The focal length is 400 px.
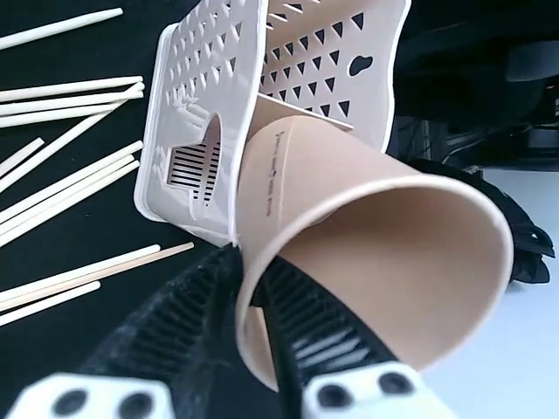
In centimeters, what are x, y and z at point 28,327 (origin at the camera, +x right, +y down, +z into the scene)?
(-16.0, 8.1, 25.8)

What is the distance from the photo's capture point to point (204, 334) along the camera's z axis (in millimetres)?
98

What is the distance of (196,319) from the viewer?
101mm

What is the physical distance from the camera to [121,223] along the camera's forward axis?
0.283 meters

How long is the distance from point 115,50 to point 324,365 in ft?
0.848

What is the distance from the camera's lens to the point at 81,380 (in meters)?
0.078

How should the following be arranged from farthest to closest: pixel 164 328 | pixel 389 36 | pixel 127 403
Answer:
pixel 389 36 > pixel 164 328 > pixel 127 403

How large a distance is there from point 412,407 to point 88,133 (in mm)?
257

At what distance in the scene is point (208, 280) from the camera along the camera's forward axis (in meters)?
0.115

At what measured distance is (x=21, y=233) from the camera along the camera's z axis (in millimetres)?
251

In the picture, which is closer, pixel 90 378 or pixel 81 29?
pixel 90 378

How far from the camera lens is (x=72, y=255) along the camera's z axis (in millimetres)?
269

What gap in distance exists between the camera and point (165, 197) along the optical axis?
24.7cm

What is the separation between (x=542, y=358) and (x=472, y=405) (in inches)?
8.17

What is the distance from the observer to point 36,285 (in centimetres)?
25.8

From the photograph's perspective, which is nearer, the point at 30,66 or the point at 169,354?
the point at 169,354

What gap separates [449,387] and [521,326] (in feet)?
0.831

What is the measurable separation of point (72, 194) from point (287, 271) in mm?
202

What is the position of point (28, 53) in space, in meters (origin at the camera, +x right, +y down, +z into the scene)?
(-0.151, -0.092, 0.244)

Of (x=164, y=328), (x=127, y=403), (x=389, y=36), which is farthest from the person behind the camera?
(x=389, y=36)

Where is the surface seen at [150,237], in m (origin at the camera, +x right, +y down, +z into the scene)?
(-0.092, 0.026, 0.296)

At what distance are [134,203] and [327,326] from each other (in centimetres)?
22.1

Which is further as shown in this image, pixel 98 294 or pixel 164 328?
pixel 98 294
